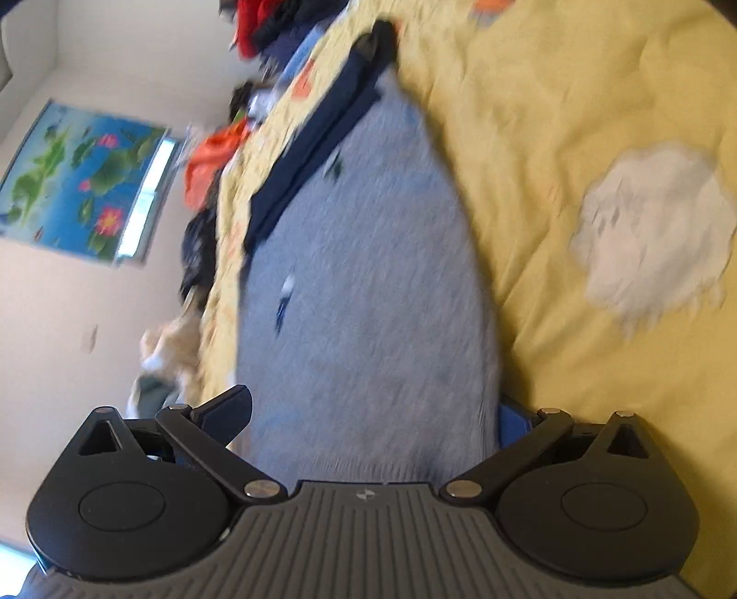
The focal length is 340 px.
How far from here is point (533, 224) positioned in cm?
13.5

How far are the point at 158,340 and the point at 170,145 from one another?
6.740ft

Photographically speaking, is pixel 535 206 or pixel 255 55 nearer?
pixel 535 206

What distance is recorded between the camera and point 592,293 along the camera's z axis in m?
0.108

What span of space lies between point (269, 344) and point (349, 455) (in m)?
0.216

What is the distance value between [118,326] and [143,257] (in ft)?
1.670

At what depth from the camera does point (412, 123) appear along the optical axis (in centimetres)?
22.4

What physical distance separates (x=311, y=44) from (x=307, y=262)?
78.1 centimetres

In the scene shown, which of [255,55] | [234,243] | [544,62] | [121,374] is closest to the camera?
[544,62]

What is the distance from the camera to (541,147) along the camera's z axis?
134mm

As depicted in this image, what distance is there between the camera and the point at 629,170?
9.5 centimetres

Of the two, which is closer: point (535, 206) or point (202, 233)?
point (535, 206)

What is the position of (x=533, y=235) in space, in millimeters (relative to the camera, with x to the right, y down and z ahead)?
(74, -32, 135)

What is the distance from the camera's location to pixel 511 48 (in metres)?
0.155

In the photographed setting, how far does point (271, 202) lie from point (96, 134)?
2668 mm

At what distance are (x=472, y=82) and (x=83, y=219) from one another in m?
2.606

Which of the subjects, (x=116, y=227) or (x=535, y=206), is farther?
(x=116, y=227)

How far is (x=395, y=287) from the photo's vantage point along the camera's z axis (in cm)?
20.7

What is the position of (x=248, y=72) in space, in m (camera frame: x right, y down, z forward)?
(-0.952, -1.938, 2.205)

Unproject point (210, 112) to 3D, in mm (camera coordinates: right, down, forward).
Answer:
(-1336, -1695, 2399)

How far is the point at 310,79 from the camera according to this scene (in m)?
0.532

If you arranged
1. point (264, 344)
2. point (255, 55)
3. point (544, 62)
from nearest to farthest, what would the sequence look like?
1. point (544, 62)
2. point (264, 344)
3. point (255, 55)

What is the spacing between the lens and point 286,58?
4.388ft
